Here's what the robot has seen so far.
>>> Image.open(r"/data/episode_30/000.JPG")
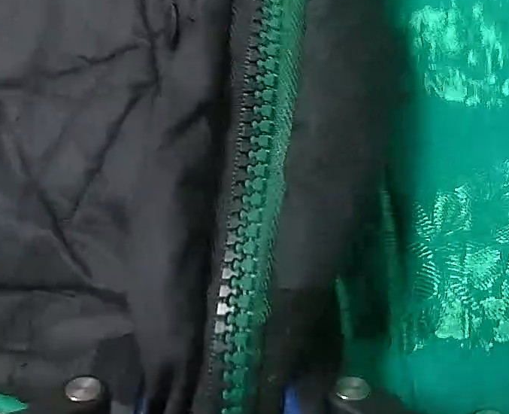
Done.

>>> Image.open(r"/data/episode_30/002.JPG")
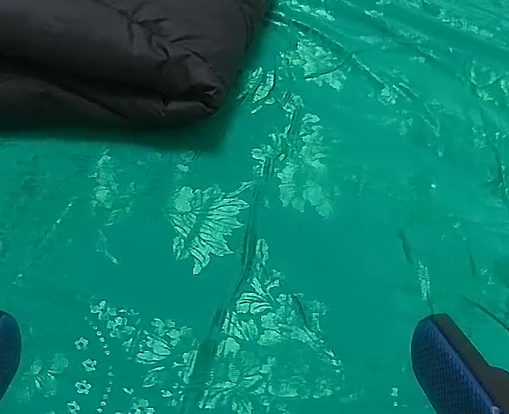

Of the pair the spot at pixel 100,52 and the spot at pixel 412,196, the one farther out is the spot at pixel 412,196.
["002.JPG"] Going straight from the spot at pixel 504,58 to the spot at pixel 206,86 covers 49.7 cm.
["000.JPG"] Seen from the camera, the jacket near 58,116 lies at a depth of 16.0 cm.
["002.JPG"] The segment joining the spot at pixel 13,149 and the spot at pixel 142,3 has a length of 16.6 cm.
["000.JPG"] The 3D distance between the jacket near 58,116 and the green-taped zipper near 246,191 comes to 10.3 cm.
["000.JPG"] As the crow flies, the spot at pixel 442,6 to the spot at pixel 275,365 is 10.6 cm.
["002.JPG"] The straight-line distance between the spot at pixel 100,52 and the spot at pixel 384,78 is 31.3 cm.
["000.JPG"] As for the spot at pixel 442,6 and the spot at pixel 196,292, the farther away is the spot at pixel 442,6.
